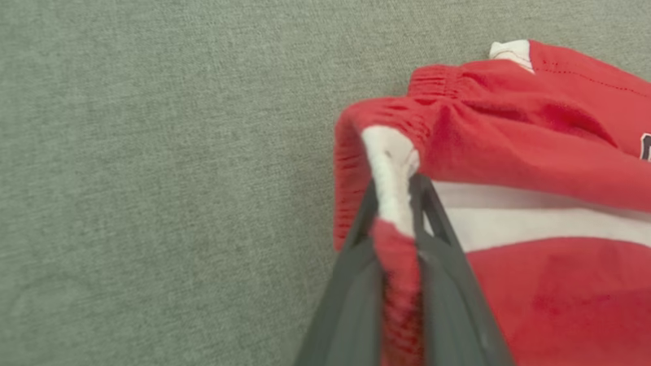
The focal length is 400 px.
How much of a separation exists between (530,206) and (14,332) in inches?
6.58

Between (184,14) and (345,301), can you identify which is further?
(184,14)

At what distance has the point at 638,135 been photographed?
0.539 ft

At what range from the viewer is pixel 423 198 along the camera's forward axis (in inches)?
3.47

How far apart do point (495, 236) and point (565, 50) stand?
4.70 inches

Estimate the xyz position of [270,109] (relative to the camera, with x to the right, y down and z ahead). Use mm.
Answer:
(-21, -29, 159)

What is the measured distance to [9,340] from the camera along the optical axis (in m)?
0.125

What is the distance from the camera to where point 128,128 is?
0.148 meters

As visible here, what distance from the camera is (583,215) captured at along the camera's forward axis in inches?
5.21

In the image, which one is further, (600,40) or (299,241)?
(600,40)

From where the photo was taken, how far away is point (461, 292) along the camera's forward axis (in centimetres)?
6.5

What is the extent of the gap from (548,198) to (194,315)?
12.7 cm

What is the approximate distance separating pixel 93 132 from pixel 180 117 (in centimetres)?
2.8

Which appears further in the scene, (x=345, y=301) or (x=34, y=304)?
(x=34, y=304)

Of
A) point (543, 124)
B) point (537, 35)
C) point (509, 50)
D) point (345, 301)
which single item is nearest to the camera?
point (345, 301)

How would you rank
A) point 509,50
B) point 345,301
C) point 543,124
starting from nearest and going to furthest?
point 345,301, point 543,124, point 509,50

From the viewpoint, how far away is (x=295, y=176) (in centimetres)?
15.2

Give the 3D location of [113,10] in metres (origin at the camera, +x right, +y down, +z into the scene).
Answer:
(-0.083, -0.068, 0.164)

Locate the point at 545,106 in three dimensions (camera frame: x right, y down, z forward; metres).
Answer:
(0.091, -0.032, 0.149)

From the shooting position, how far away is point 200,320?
0.133 m

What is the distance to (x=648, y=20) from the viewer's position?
219mm

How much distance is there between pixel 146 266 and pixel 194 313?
2.2 cm

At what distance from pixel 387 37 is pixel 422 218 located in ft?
0.414
